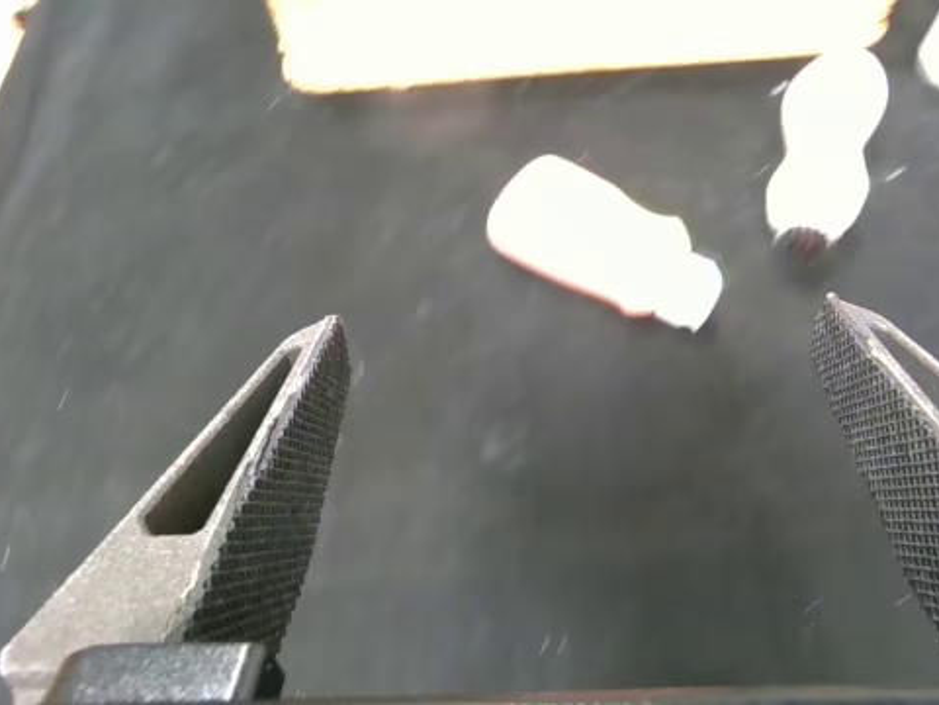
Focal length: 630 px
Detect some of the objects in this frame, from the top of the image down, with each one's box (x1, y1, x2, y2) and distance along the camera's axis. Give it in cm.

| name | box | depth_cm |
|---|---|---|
| white bottle | [765, 47, 888, 257] | 34.7 |
| white bottle | [487, 155, 722, 329] | 31.2 |

